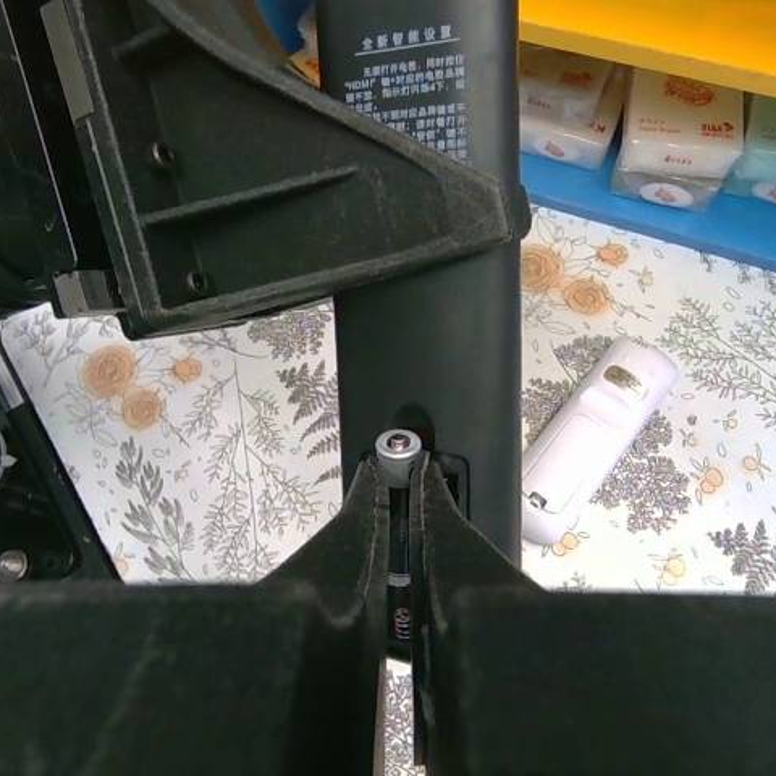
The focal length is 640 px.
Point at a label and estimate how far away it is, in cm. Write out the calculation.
Pixel: (670, 194)
Opposite edges: (641, 188), (693, 201)
Size in the image = sqrt((693 - 641)^2 + (201 - 188)^2) = 54 px
True size: about 3.5 cm
Depth = focal length * true size / size in the image = 640 * 3.5 / 54 = 41.5 cm
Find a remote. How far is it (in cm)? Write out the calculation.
Pixel: (597, 424)
Opposite edges: (555, 417), (616, 461)
Size in the image = sqrt((616 - 555)^2 + (461 - 417)^2) = 75 px
True size: about 4.4 cm
Depth = focal length * true size / size in the image = 640 * 4.4 / 75 = 37.5 cm
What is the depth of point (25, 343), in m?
0.452
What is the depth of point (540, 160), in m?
0.458
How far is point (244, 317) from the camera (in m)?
0.166
